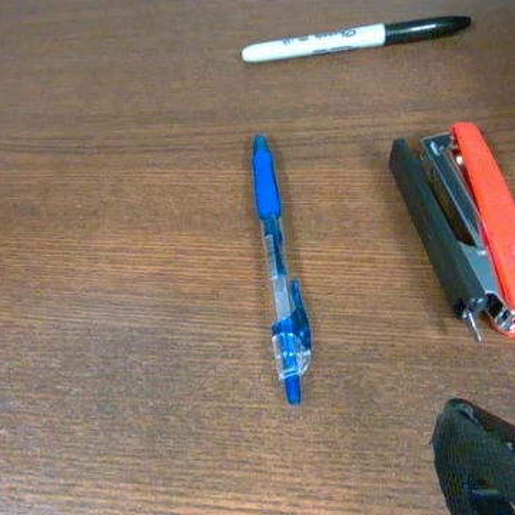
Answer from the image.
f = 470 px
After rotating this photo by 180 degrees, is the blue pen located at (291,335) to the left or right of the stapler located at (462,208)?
Right.
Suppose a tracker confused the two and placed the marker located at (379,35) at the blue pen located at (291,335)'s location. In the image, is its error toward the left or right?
Left.
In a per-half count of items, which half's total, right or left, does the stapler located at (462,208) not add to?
Left.
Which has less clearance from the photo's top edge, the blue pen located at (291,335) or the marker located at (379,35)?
The marker.
